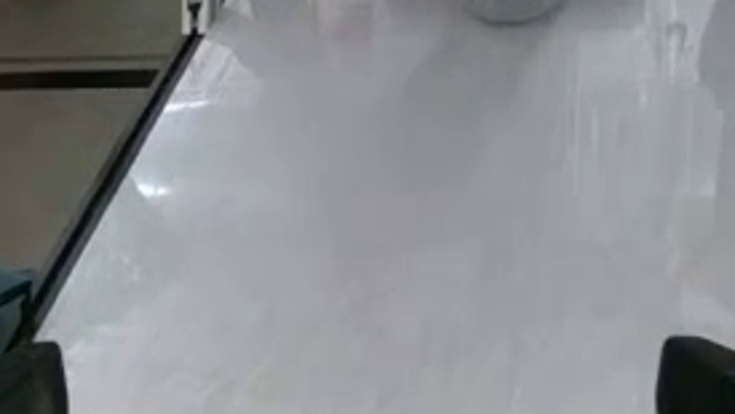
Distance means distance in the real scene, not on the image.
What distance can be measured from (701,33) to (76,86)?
5.668 ft

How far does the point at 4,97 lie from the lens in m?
2.008

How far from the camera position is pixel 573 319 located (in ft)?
1.172

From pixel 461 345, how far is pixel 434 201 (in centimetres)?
8.6

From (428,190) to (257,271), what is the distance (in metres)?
0.090

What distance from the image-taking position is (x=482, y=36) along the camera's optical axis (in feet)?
1.659

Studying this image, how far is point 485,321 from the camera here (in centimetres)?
36.3

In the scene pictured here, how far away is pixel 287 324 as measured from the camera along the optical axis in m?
0.379

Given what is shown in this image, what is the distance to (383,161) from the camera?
1.462ft

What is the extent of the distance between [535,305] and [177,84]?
274 mm

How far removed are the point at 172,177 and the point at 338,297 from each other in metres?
0.135

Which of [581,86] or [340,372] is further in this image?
[581,86]

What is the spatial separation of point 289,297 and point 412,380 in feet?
0.242

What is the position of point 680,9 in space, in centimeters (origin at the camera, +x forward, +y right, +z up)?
(49.0, 16.6, 10.5)

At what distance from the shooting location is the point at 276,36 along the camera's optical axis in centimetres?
54.7

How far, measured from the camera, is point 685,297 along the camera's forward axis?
1.167 feet

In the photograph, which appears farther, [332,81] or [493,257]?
[332,81]

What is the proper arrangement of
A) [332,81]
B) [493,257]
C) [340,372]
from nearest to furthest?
[340,372] → [493,257] → [332,81]

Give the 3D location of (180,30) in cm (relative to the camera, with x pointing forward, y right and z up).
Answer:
(58.1, -12.7, 11.8)

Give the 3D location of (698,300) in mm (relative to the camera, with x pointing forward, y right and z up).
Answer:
(354, 129, -37)

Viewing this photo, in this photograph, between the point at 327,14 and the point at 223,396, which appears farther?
the point at 327,14

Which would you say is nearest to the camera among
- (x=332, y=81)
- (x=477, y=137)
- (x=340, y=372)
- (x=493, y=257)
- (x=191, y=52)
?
(x=340, y=372)

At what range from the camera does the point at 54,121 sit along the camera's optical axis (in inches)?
74.19
